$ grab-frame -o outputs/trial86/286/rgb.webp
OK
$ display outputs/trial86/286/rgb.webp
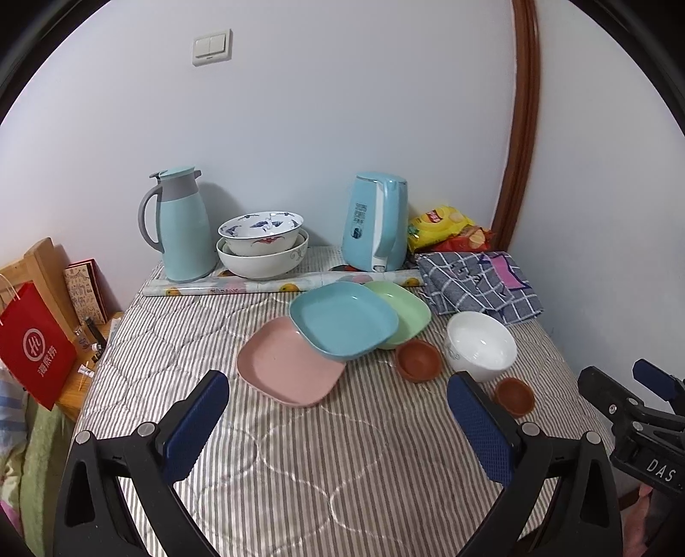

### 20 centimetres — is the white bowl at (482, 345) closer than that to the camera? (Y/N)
N

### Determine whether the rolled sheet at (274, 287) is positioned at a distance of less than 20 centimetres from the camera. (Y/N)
N

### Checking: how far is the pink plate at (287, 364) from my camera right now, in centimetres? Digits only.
36.9

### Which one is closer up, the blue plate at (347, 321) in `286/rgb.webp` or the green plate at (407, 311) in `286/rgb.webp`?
blue plate

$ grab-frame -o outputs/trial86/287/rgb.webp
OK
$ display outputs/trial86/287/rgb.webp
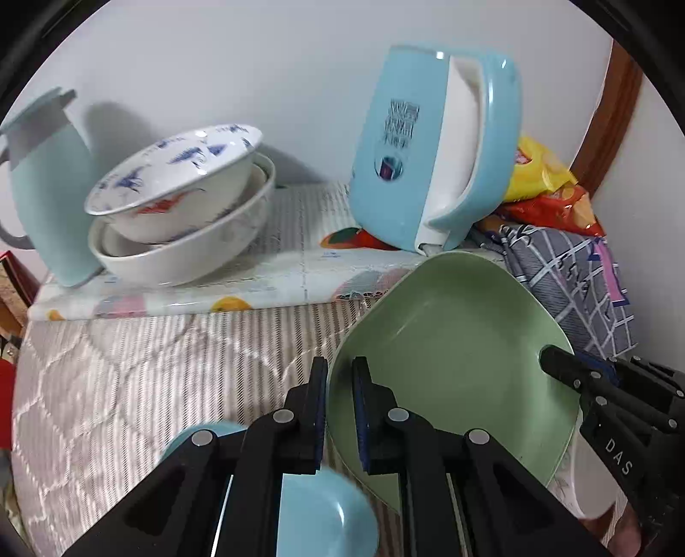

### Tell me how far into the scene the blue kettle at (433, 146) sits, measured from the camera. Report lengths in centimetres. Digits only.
17.1

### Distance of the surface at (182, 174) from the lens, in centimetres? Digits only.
24.4

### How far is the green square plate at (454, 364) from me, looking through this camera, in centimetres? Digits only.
15.0

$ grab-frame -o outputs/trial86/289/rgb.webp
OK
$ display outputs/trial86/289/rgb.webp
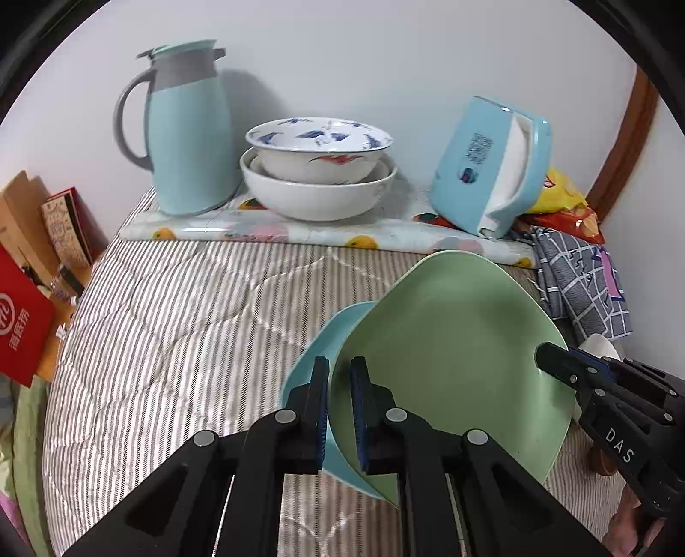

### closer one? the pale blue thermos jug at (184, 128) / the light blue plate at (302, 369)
light blue plate

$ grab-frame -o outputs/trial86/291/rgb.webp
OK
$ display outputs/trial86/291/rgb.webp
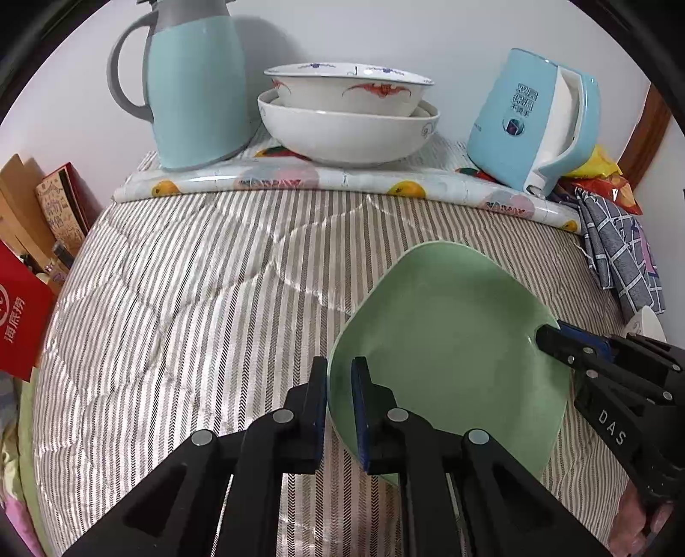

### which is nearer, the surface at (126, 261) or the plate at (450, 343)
plate at (450, 343)

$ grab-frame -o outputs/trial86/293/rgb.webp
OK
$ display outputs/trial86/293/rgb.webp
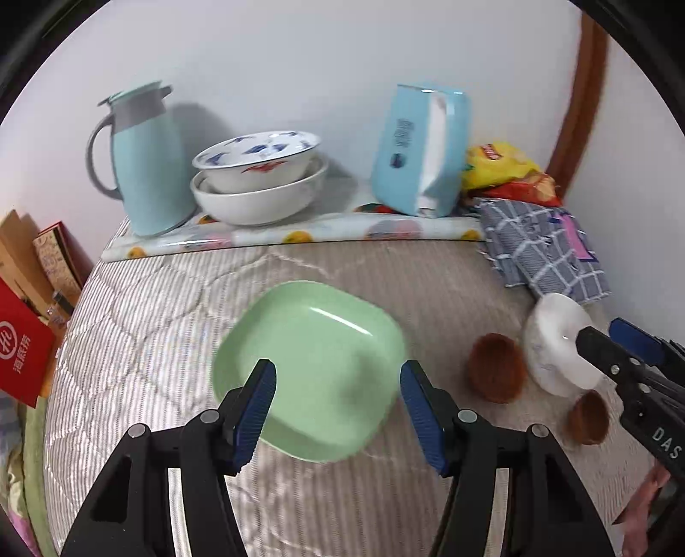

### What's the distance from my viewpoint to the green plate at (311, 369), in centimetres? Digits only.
22.4

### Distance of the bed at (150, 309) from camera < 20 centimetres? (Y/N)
N

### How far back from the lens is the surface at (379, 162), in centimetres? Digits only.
36.0

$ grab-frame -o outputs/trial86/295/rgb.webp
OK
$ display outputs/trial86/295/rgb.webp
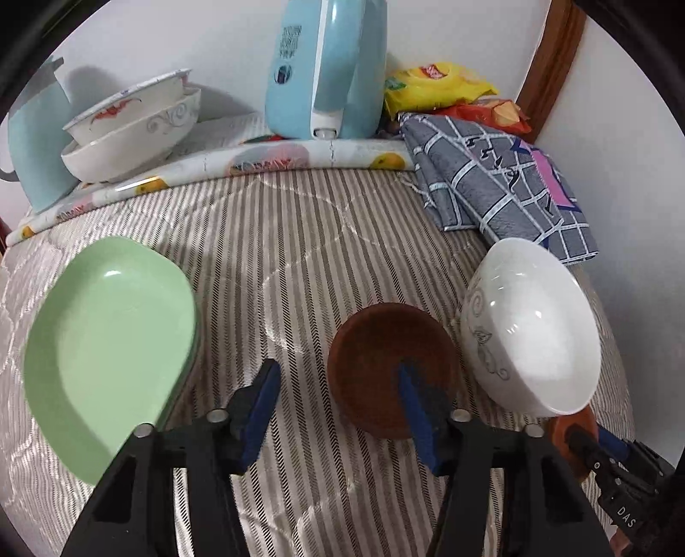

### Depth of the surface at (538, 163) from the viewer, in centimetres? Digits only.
23.6

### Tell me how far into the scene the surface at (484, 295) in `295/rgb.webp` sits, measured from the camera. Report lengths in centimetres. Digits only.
12.2

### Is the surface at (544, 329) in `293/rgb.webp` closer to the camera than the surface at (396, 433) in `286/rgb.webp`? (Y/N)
Y

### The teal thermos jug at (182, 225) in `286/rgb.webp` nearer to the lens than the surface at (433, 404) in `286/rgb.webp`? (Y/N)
N

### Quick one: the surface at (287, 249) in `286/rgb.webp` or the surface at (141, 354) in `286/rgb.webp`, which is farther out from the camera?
surface at (287, 249) in `286/rgb.webp`

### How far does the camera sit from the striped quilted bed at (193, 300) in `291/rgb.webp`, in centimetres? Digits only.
17.4

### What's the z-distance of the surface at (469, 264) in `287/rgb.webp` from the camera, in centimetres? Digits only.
15.2

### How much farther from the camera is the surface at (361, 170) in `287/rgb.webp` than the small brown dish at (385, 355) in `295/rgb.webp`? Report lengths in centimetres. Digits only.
9.7

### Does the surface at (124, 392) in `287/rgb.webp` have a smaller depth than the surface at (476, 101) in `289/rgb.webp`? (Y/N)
Y

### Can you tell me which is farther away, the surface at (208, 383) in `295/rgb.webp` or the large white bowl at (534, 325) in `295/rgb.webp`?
large white bowl at (534, 325) in `295/rgb.webp`

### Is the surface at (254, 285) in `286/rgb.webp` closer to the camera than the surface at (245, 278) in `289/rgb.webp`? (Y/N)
N

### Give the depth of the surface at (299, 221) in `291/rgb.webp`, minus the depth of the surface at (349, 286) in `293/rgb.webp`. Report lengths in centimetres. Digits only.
-8.3

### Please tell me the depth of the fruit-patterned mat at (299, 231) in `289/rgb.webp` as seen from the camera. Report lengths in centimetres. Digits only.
28.6

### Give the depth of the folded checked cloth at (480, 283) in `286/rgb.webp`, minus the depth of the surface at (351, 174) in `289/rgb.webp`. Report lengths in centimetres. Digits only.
23.6

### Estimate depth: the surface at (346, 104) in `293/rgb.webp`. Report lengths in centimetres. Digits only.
36.1

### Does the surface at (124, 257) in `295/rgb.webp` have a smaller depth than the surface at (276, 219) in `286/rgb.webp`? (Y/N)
Y

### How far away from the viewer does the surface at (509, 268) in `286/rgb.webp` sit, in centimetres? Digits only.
51.7

